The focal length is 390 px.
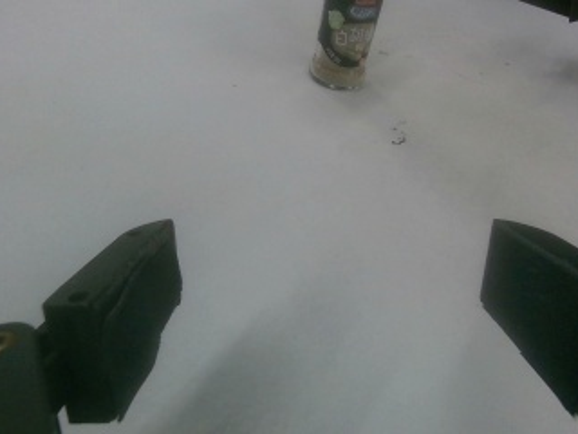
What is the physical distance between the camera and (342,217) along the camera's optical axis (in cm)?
19.4

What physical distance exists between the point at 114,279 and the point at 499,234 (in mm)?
81

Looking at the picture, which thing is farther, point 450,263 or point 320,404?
point 450,263

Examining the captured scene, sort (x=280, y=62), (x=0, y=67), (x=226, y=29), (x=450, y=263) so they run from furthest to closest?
(x=226, y=29) > (x=280, y=62) > (x=0, y=67) > (x=450, y=263)

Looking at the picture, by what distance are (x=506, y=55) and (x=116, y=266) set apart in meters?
0.423

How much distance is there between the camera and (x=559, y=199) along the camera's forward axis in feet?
0.754

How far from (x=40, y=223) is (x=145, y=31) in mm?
198

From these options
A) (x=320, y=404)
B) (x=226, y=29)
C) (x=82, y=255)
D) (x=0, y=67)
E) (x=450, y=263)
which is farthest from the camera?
(x=226, y=29)

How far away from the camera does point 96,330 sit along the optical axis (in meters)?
0.063

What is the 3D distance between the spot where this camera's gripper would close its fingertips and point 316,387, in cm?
5.6

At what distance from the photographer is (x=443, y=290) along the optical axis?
172mm

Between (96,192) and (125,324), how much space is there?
0.434 feet

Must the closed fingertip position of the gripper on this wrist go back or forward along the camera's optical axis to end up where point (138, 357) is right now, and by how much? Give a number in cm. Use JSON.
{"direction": "back", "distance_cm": 4.0}

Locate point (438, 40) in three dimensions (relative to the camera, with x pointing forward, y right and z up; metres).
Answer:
(0.378, 0.145, 0.171)

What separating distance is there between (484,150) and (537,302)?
0.667ft

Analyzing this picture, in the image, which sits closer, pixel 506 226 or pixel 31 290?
pixel 506 226

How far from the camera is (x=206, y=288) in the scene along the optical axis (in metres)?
0.157

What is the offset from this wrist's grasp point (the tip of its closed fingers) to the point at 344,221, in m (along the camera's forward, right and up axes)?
(0.079, 0.016, 0.005)

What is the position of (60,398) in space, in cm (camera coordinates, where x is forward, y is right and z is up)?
(6.5, -3.8, -3.0)

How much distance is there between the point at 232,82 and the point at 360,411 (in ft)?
0.715

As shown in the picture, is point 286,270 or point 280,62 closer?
point 286,270

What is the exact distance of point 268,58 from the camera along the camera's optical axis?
30.0 cm

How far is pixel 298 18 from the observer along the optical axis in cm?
36.3

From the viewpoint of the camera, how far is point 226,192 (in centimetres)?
19.5

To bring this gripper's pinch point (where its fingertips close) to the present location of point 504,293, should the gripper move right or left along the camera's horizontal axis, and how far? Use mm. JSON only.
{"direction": "right", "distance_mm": 37}

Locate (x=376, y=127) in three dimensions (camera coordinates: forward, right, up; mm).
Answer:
(255, 57, 58)

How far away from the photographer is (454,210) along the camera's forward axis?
0.687ft
